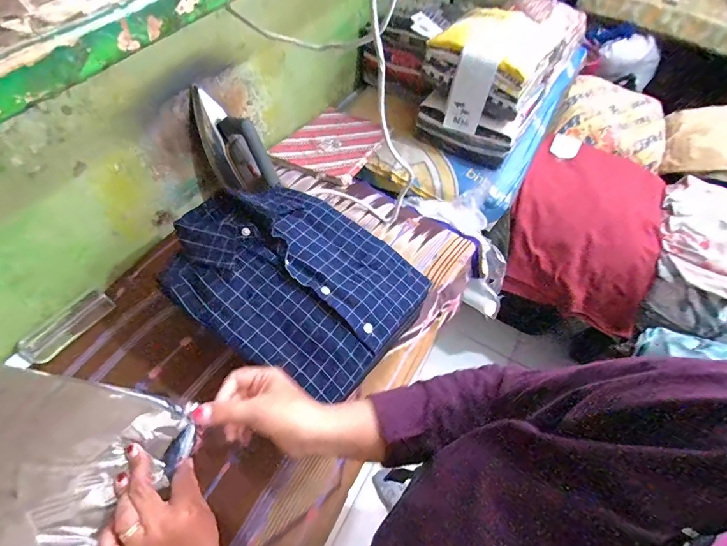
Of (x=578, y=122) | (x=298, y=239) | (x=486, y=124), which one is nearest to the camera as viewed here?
(x=298, y=239)

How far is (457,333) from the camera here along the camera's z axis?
4.840 ft

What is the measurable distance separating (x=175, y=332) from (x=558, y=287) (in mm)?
1025

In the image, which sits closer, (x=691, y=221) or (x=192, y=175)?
(x=192, y=175)

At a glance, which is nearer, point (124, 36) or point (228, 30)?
point (124, 36)

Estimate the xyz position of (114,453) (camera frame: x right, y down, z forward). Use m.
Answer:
(-0.258, 0.187, 0.372)

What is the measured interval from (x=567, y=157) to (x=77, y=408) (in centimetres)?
138.3

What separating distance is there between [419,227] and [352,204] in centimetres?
15.0

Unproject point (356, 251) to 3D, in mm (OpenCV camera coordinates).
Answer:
(-11, -33, 547)

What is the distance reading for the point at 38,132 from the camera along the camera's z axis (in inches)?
18.14

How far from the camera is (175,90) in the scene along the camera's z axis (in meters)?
0.609

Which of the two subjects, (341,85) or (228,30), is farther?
(341,85)

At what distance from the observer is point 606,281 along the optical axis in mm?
1022

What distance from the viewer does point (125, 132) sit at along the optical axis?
0.570 meters

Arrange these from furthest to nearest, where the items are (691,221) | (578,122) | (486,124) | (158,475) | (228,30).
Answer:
(578,122)
(691,221)
(486,124)
(228,30)
(158,475)

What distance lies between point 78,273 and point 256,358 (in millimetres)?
391

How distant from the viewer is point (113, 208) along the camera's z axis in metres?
0.605

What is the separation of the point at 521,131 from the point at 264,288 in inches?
30.03

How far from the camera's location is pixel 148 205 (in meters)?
0.666

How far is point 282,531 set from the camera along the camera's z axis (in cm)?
47.8

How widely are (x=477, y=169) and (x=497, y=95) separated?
0.576 feet

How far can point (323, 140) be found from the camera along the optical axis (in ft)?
3.023

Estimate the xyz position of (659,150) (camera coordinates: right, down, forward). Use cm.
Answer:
(100.8, -41.9, 122.7)
